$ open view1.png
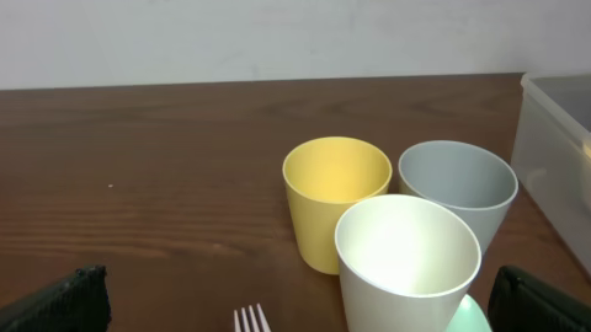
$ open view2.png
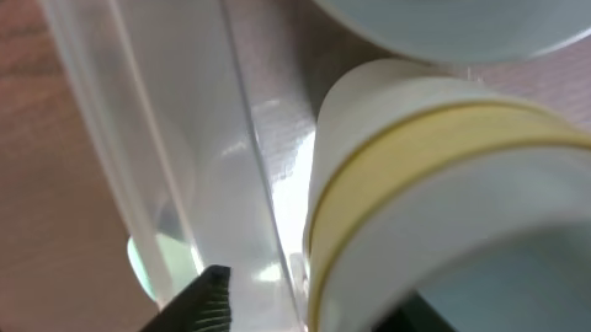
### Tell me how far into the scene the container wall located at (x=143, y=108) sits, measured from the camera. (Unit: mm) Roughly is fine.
176 millimeters

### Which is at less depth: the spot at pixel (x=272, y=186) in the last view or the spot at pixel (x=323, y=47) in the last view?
the spot at pixel (x=323, y=47) in the last view

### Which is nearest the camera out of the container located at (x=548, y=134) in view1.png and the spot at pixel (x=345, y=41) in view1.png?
the container located at (x=548, y=134) in view1.png

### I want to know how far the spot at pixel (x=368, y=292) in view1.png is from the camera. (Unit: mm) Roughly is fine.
202 millimeters

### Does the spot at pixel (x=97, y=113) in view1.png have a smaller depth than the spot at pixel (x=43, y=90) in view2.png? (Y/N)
N

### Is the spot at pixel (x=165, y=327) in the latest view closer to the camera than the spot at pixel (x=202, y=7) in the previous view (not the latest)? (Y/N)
Y

